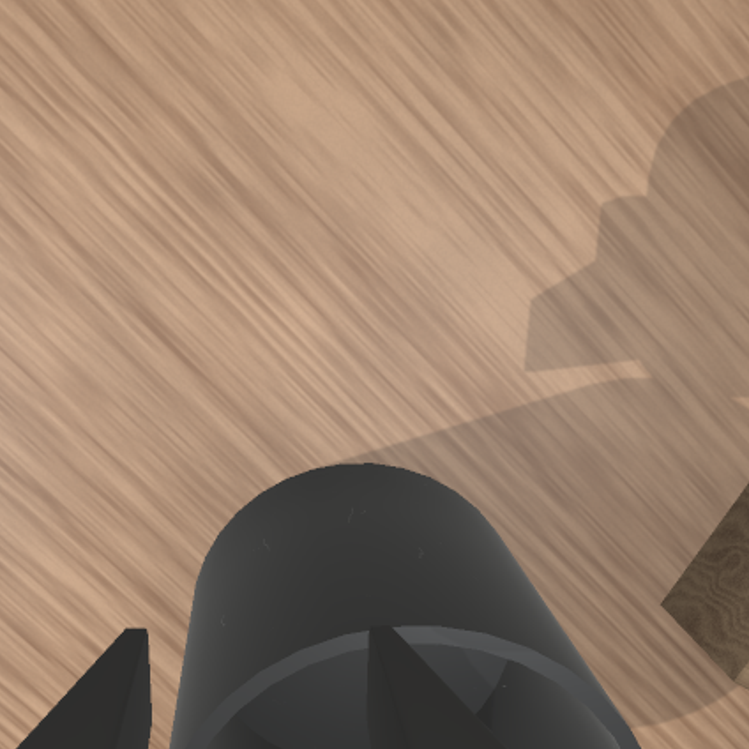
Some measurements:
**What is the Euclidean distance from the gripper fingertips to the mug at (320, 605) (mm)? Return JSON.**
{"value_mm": 38}

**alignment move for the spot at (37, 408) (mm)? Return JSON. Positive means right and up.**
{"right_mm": -55, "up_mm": 4}

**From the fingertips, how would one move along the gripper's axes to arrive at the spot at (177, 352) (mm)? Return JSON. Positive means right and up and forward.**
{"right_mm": -19, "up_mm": 19, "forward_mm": 115}

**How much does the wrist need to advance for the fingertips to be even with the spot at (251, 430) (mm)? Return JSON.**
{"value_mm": 114}

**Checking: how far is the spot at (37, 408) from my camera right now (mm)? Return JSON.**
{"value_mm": 240}

